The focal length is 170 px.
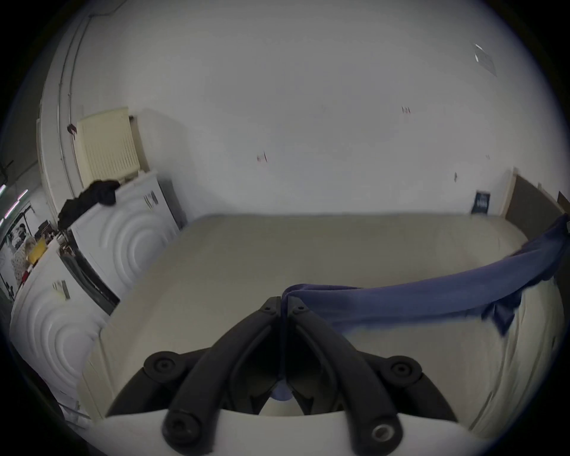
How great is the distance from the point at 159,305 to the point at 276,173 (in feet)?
2.28

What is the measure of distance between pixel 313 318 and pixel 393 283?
40.5 cm

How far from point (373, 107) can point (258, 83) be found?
0.48 meters

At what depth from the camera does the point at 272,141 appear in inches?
25.98

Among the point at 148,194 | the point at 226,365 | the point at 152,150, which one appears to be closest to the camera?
the point at 226,365

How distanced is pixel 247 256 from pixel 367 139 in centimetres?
64.5

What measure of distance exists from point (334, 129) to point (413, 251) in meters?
0.54

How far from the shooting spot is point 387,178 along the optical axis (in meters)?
0.64

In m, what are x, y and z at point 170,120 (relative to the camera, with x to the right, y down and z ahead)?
(-0.630, -0.594, 0.653)

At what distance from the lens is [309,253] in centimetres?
52.5

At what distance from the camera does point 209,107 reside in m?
0.60

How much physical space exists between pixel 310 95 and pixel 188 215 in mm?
980

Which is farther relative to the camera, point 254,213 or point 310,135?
point 254,213

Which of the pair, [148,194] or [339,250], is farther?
[148,194]

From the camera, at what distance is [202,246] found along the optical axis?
0.62 metres

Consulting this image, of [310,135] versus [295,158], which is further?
[295,158]

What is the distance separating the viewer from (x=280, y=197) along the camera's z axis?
2.636 ft

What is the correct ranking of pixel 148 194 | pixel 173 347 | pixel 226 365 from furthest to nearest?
1. pixel 148 194
2. pixel 173 347
3. pixel 226 365

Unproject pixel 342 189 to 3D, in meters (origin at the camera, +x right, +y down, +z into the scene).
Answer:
(0.254, -0.175, 0.717)

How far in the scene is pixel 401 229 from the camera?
0.55m

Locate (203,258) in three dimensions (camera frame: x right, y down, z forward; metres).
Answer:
(-0.298, 0.107, 0.563)

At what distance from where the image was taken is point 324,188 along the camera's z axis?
73.4 cm

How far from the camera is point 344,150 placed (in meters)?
0.62
